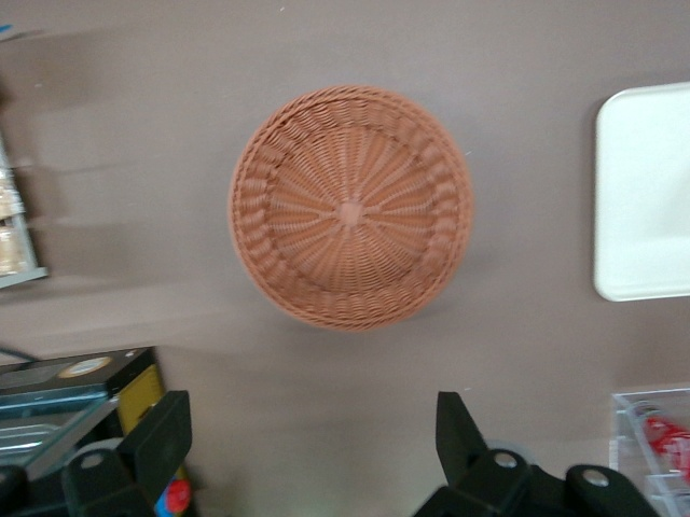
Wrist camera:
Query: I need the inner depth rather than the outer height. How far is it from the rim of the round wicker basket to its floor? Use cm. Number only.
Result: 4.7
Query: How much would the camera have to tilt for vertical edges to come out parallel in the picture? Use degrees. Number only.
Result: 79
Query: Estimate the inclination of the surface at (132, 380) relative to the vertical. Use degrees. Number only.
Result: 2
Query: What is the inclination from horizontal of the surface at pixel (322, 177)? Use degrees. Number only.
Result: 0
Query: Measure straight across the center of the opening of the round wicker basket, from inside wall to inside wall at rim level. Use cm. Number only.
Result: 27.4
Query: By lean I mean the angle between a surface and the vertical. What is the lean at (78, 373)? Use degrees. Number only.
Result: 0
